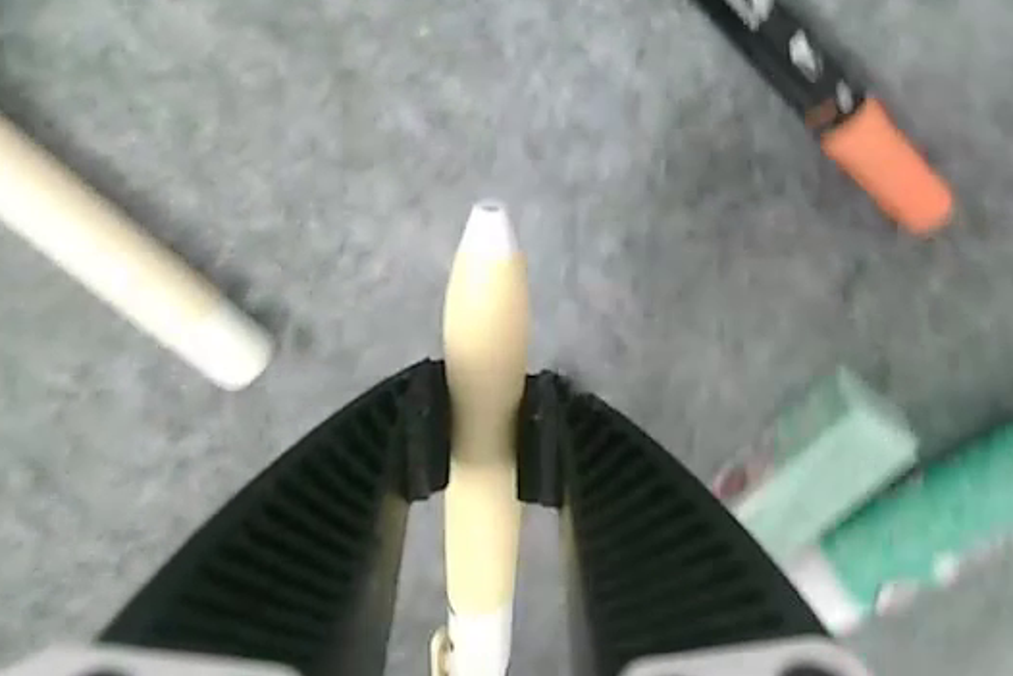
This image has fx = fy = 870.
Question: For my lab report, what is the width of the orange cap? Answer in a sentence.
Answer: The true width of the orange cap is 10 mm.

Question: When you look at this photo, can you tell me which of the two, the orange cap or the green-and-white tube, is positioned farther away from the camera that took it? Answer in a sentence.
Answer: Of the orange cap and the green-and-white tube, the one sitting further away is the green-and-white tube.

